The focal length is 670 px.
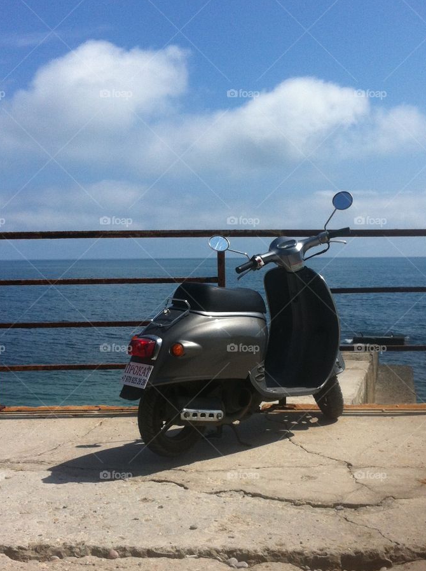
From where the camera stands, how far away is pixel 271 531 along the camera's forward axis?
2.59 metres

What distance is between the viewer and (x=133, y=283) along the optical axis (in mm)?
4808

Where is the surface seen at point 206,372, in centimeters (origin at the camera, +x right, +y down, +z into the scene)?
(-4, 47, 361)

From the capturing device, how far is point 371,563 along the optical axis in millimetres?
2355

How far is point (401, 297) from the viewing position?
68551 millimetres

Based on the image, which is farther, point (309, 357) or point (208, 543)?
point (309, 357)

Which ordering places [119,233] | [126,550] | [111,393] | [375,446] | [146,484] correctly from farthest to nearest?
[111,393], [119,233], [375,446], [146,484], [126,550]

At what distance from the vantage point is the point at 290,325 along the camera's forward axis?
175 inches

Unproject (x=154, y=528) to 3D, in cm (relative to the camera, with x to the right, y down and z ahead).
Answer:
(-24, 97, 265)

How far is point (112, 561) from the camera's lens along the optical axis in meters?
2.42

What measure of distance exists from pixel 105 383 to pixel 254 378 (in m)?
17.0

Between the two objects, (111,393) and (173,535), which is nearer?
(173,535)

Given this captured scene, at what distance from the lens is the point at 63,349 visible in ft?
87.1

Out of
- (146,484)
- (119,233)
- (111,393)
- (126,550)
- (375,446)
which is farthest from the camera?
(111,393)

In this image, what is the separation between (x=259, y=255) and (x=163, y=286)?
54.2m

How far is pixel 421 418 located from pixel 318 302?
3.67 feet

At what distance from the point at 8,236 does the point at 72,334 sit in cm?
2771

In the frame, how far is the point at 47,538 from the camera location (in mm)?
2561

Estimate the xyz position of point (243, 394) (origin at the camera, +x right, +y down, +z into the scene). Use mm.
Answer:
(180, 638, 3883)

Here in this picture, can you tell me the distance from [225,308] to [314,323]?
84cm

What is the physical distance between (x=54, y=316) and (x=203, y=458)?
3896 centimetres

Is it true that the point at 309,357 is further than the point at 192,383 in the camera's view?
Yes

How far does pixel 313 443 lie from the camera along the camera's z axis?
392cm
